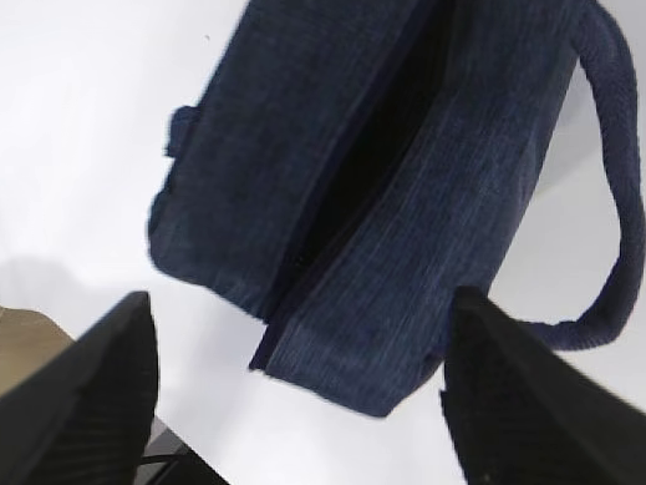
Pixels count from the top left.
**Checking: how far is the lunch bag located at x=400, y=125 from the spot at pixel x=51, y=69?
(A) 123.5 inches
(B) 31.2 inches
(C) 15.7 inches
(D) 62.0 inches**
C

**Checking: how far is the spot at pixel x=613, y=0 from the spot at pixel x=59, y=144?
(A) 27.1 inches
(B) 45.6 inches
(C) 16.1 inches**
C

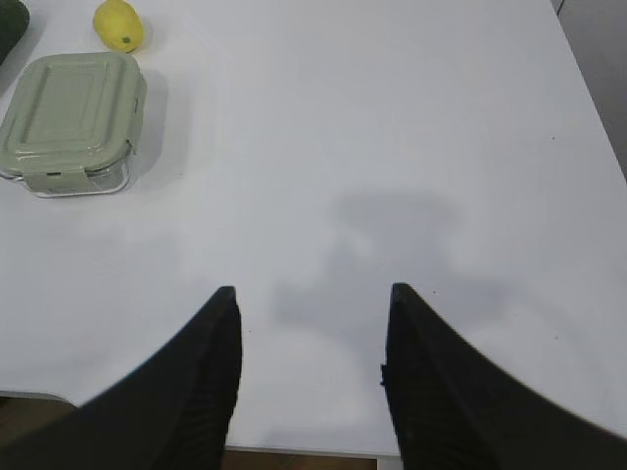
**Checking: how far is the lunch box located at x=72, y=121 from the spot at pixel x=54, y=292?
(A) 5.1 inches
(B) 3.2 inches**
A

**Checking: how far is the spot at pixel x=516, y=269 from the lemon located at x=119, y=23?
(A) 8.6 inches
(B) 37.3 inches
(C) 17.9 inches**
C

